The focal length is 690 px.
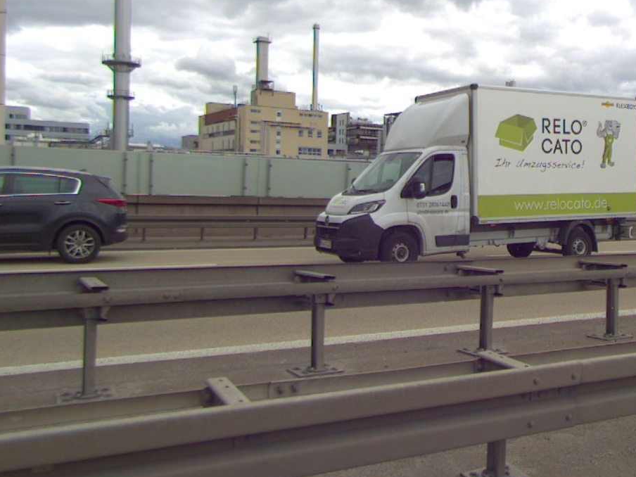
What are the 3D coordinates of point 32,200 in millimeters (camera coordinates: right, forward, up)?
(-4774, 12909, 652)

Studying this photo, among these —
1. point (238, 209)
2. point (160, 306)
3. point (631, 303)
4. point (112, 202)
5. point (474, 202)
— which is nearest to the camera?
point (160, 306)

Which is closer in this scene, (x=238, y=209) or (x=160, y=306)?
(x=160, y=306)

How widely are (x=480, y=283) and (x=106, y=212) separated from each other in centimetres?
960

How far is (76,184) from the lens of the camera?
13.6 meters

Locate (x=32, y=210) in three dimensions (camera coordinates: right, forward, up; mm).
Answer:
(-4772, 12897, 484)

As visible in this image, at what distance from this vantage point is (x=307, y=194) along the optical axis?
19.7m

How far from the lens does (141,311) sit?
457 centimetres

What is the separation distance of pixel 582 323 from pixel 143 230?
9.51 meters

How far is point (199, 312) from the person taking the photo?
470 cm

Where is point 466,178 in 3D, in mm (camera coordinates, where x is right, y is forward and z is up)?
(2541, 11644, 984)

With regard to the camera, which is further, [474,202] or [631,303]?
[474,202]

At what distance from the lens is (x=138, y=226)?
1360cm

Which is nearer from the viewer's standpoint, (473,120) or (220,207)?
(473,120)

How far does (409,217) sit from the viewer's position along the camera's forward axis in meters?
11.9

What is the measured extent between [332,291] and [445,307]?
3140 millimetres

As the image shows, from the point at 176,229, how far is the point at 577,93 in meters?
8.18

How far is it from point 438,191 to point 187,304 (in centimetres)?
793

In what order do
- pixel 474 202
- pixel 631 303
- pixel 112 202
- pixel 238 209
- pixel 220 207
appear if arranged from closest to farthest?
pixel 631 303 → pixel 474 202 → pixel 112 202 → pixel 238 209 → pixel 220 207

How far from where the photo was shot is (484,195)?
12.2 m

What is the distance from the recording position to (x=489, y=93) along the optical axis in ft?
42.9

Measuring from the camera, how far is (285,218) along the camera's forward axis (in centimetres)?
1819

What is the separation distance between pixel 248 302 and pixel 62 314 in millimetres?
1096
